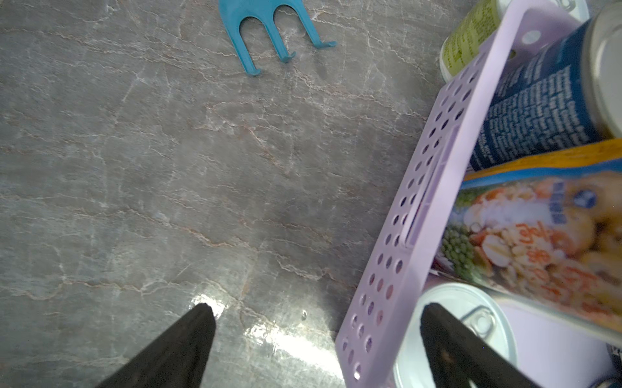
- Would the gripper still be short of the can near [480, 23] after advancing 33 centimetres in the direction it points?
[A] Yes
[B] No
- B
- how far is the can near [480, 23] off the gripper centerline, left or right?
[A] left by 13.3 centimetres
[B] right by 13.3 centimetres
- B
